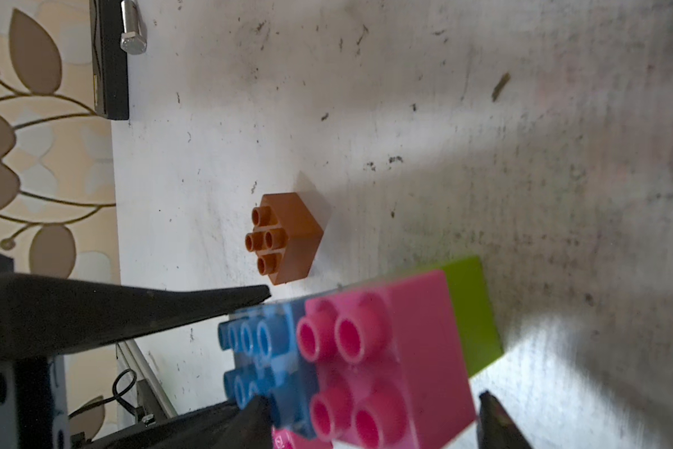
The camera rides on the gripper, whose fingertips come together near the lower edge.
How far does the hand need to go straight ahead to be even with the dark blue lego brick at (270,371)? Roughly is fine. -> Looks like 1 cm.
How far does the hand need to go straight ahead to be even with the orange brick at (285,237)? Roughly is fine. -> Looks like 9 cm.
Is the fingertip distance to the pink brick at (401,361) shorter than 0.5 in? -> No.
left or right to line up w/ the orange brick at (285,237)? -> Going by the photo, left.
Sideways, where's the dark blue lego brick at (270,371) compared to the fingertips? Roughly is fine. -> 3 cm to the left to line up with the dark blue lego brick at (270,371).
